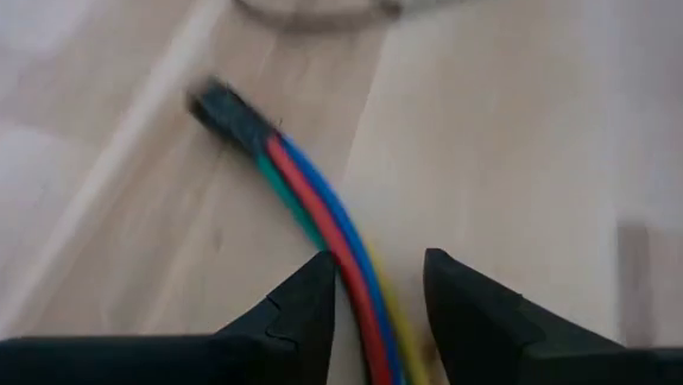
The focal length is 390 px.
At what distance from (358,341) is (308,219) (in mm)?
40

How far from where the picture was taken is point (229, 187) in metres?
0.136

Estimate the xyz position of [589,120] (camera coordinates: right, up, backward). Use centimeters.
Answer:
(9.5, 2.7, -14.6)

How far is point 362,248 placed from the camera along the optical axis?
0.116 m

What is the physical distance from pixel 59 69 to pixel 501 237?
18.9cm

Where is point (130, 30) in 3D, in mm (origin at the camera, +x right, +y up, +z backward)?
(-95, 73, -173)

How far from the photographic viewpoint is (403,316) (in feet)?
0.375

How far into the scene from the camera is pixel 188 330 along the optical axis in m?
0.115

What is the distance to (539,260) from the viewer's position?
12.2 cm

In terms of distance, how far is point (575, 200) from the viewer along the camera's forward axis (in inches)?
5.18

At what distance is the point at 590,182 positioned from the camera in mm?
134

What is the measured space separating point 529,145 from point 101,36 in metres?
0.187

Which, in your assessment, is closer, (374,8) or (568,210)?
(568,210)

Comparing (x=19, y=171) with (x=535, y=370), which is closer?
(x=535, y=370)

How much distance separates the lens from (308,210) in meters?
0.122

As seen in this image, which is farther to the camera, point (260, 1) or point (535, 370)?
point (260, 1)

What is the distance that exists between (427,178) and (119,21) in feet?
0.512
